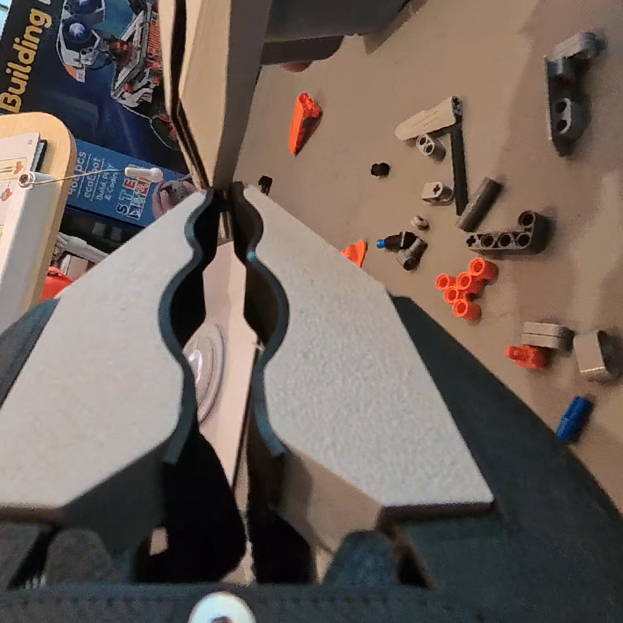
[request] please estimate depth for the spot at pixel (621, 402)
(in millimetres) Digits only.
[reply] 191
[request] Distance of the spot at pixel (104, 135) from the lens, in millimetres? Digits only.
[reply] 456
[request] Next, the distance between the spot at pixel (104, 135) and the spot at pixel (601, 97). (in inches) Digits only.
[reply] 15
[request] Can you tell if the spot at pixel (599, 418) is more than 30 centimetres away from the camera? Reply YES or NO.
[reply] NO
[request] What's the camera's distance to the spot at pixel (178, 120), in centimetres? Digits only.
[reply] 14
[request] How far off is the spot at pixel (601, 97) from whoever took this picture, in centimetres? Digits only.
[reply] 21
